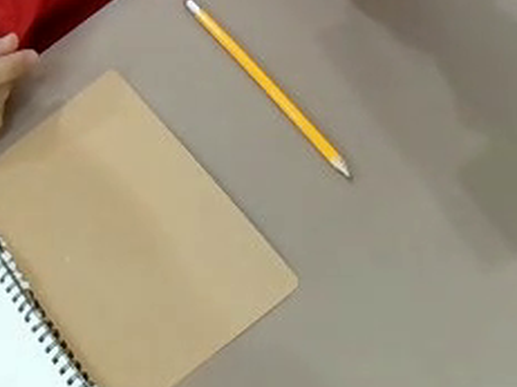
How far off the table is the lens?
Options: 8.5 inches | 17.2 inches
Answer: 17.2 inches
